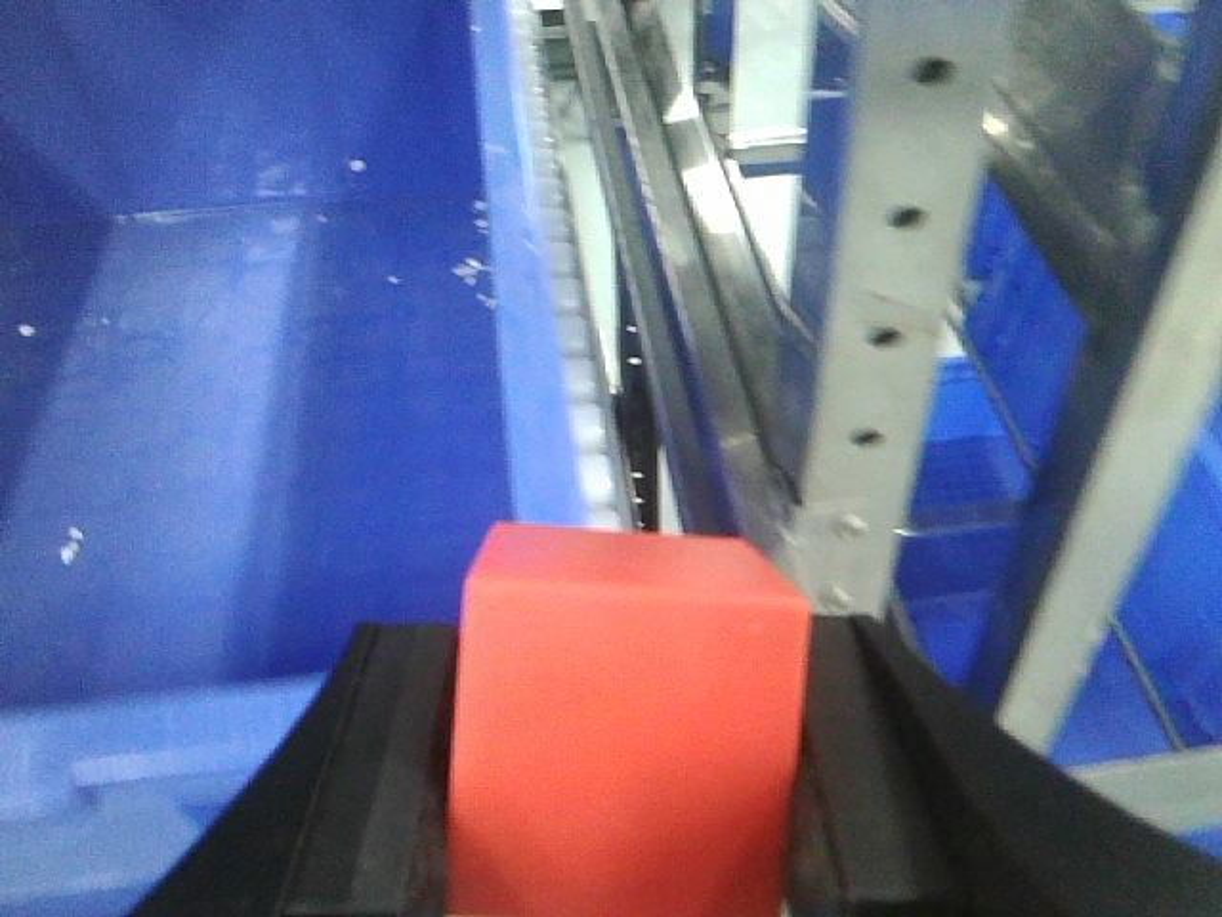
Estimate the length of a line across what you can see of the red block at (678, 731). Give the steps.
True size: about 3.3 cm
Edge pixels: (455, 717), (799, 739)
Size in pixels = sqrt((799 - 455)^2 + (739 - 717)^2) = 345 px
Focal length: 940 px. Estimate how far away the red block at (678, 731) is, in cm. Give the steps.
Depth = focal length * true size / size in pixels = 940 * 3.3 / 345 = 9.0 cm
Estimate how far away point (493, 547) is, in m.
0.100
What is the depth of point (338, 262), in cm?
58.4
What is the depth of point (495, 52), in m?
0.419
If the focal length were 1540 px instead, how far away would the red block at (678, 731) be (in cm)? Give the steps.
Depth = focal length * true size / size in pixels = 1540 * 3.3 / 345 = 14.7 cm
